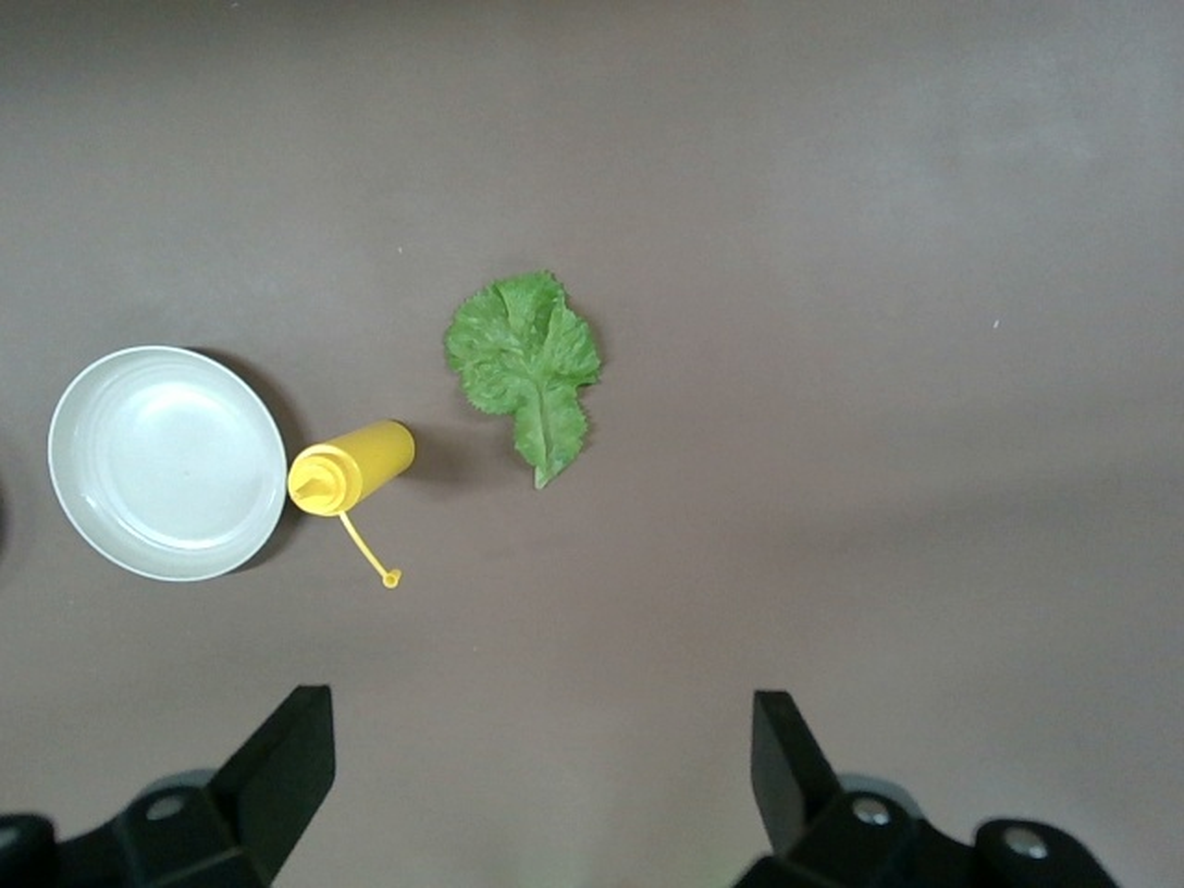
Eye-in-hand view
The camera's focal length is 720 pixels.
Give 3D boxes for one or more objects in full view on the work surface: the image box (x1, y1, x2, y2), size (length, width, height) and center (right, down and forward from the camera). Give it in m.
- yellow squeeze bottle: [289, 420, 414, 588], [0.100, 0.047, 0.148], [-0.148, 0.029, 0.539] m

